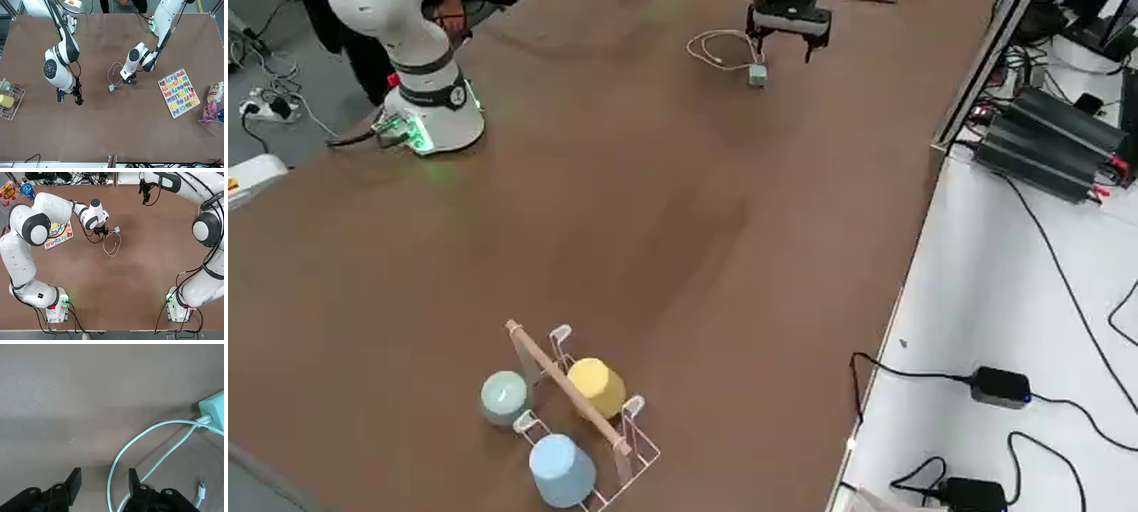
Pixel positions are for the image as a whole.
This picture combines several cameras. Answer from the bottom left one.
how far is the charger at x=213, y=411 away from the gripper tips about 5.6 inches
